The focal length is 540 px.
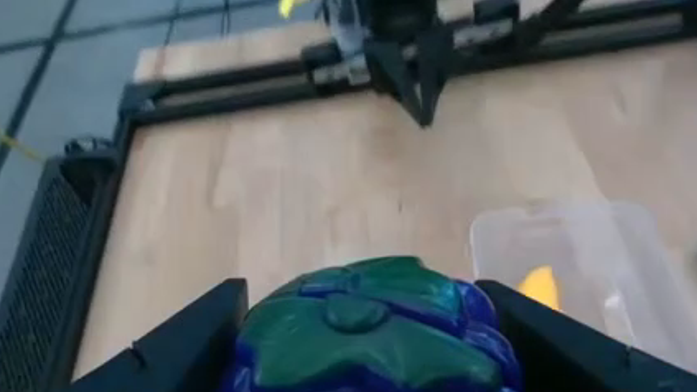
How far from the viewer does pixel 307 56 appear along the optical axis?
0.675 m

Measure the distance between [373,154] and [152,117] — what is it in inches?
12.10

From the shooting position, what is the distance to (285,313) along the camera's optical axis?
78 mm

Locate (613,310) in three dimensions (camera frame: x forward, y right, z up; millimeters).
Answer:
(470, 229, -100)

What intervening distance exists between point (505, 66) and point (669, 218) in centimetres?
27.0

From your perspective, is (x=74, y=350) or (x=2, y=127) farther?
(x=2, y=127)

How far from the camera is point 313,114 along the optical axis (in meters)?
0.681

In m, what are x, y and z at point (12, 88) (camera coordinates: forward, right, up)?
(2.385, -1.556, 0.500)

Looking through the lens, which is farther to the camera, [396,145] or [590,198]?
[396,145]

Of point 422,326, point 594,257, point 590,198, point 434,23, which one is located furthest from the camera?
point 590,198

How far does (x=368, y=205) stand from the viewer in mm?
579

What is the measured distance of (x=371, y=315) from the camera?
0.074 metres

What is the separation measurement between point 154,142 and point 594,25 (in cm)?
58.5

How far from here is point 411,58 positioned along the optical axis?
1.495 feet

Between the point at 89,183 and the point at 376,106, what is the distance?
0.371 m

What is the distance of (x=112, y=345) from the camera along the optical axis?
51.0 cm

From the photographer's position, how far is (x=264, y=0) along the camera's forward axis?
2550 millimetres

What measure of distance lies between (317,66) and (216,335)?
625 mm

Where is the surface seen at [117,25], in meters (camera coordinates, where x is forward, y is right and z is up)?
(2.603, -1.146, 0.845)

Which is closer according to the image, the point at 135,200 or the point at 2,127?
the point at 135,200

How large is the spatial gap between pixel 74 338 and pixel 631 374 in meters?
0.554

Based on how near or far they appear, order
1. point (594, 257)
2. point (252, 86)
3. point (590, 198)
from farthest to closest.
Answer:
point (252, 86) > point (590, 198) > point (594, 257)

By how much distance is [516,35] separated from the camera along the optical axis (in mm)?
671
